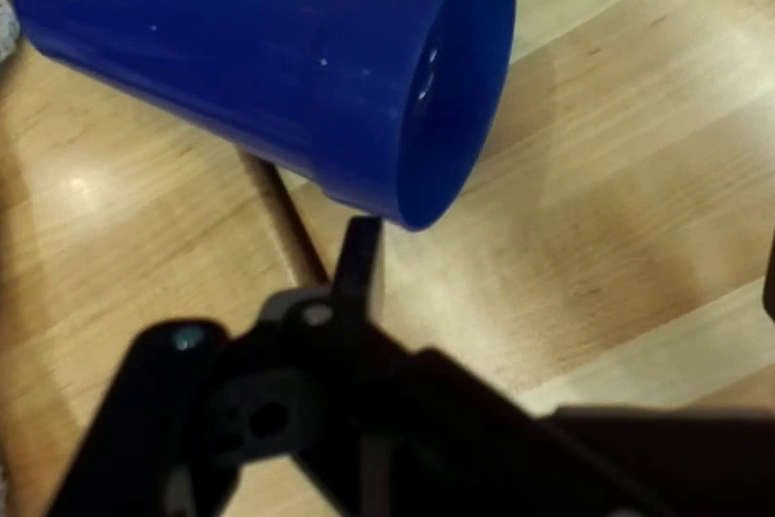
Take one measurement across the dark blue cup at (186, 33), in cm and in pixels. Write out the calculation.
True span ~ 16.1 cm
Endpoints: (14, 0), (499, 95)
Apparent span = sqrt((499 - 14)**2 + (95 - 0)**2) = 494 px
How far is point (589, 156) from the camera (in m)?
0.25
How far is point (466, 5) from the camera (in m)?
0.23
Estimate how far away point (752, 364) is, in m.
0.23
